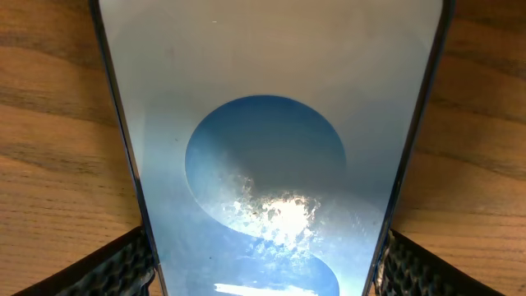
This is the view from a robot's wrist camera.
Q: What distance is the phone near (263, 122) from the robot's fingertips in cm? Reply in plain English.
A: Looks like 4.9 cm.
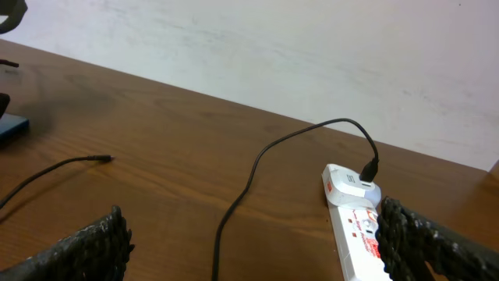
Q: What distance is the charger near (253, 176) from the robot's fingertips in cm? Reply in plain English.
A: Looks like 30.0 cm.
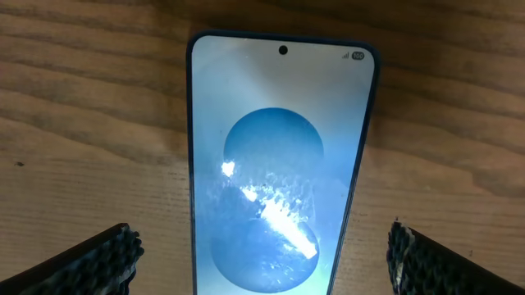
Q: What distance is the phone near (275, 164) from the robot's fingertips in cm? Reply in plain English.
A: Looks like 3.5 cm.
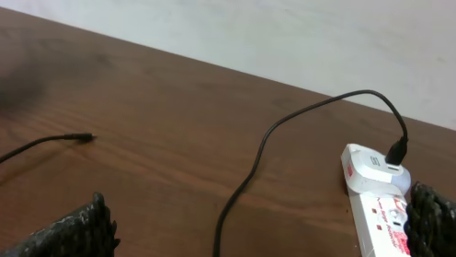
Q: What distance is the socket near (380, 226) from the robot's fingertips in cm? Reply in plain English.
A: Looks like 24.9 cm.
